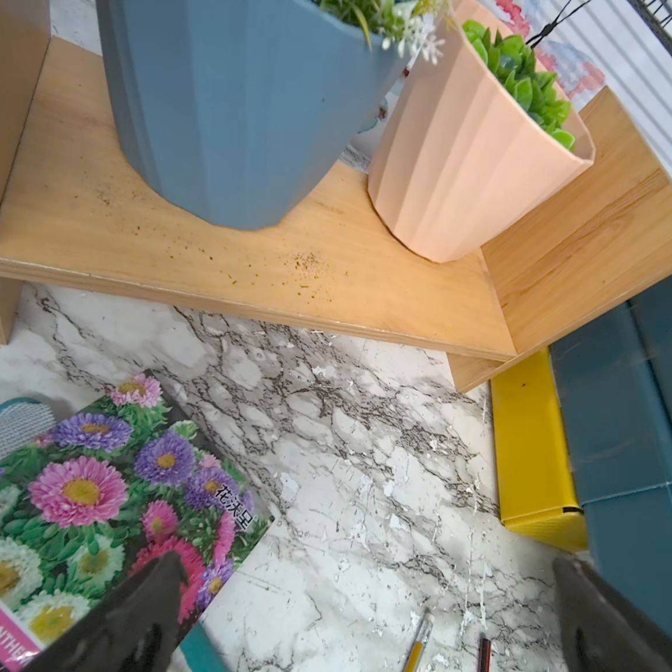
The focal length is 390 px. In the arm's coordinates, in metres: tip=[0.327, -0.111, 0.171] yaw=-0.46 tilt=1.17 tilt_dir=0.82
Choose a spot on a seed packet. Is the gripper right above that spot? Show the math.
Seed packet: pixel (72, 500)
Spot straight below the gripper: (201, 612)
Error right in the image: about -0.068 m
Error up in the image: about 0.038 m
Image right, in the arm's axes = (cos(yaw), sin(yaw)) = (cos(-0.46), sin(-0.46)) = (0.896, -0.444)
Image up, in the arm's axes = (-sin(yaw), cos(yaw)) = (0.444, 0.896)
Move = error right * image right + error up * image up = -0.068 * (0.896, -0.444) + 0.038 * (0.444, 0.896) = (-0.044, 0.064) m
Target = tip + move = (0.327, -0.111) + (-0.044, 0.064) = (0.283, -0.047) m
Length of the move = sqrt((-0.044)^2 + 0.064^2) = 0.078 m
Lined up (within 0.02 m)? 0.078 >= 0.02, so no
